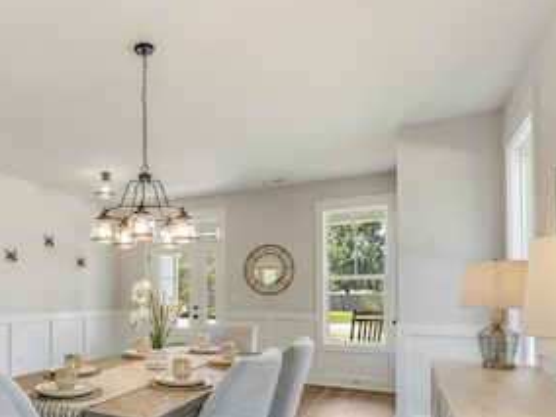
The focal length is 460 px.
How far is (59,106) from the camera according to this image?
10.5ft

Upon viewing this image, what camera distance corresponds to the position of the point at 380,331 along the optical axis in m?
5.74

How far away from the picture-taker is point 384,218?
19.4 ft

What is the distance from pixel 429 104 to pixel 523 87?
0.63 metres

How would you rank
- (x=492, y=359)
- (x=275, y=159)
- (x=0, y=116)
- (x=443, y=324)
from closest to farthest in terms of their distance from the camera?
(x=492, y=359)
(x=0, y=116)
(x=443, y=324)
(x=275, y=159)

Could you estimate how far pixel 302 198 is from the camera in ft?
20.2

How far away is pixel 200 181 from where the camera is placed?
5615 mm

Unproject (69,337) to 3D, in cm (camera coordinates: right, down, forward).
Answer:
(-281, 173, 555)

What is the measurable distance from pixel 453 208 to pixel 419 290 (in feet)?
2.25

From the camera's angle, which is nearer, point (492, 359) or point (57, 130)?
point (492, 359)

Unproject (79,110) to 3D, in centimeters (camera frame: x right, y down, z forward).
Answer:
(-148, -73, 329)

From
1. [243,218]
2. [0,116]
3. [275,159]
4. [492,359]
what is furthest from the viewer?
[243,218]

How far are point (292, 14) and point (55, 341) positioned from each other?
477cm

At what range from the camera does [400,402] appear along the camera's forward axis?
4.07 meters

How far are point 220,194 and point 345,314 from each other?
224cm

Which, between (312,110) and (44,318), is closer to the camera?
(312,110)

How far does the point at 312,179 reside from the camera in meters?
5.95

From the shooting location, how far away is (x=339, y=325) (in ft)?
19.2

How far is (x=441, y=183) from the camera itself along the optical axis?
4.22 metres

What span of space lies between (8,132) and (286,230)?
11.8 ft

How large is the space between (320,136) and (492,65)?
54.8 inches

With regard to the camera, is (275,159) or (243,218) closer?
(275,159)

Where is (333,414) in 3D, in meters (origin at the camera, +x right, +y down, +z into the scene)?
(0.49, 1.97, 4.39)
